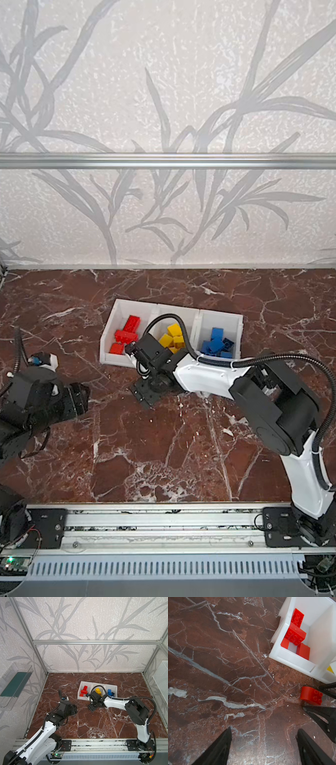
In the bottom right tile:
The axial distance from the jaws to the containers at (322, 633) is 19.5 centimeters.
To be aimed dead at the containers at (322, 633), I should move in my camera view up.
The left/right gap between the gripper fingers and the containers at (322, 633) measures 14.7 centimeters right.
